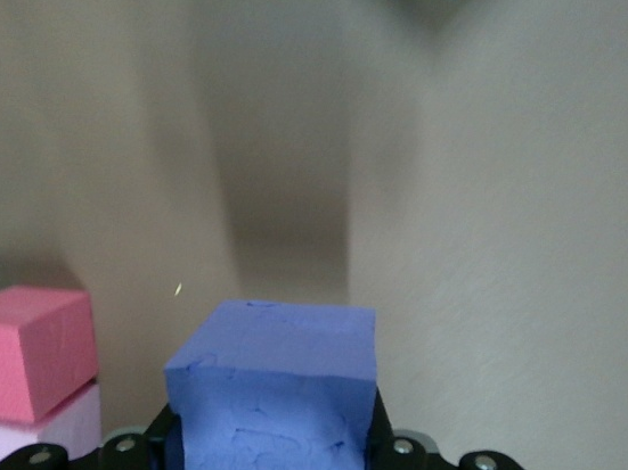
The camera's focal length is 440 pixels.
Along the camera's viewing axis, pixel [491, 155] is 9 in out.
In this image, the depth of pixel [189, 409] is roughly 5 in.
The Euclidean distance from pixel [520, 11] to pixel [260, 328] measures 8 in.
The distance between the lens and pixel [246, 63] is 10 in.
Of pixel [241, 454] and pixel [260, 328], the camera is closer to pixel [241, 454].
Taking depth into account, pixel [189, 409] and pixel [246, 63] are 7 in apart.
The z-distance from the camera to pixel [438, 258] is 10 in.
The depth of pixel [520, 11] is 8 in.
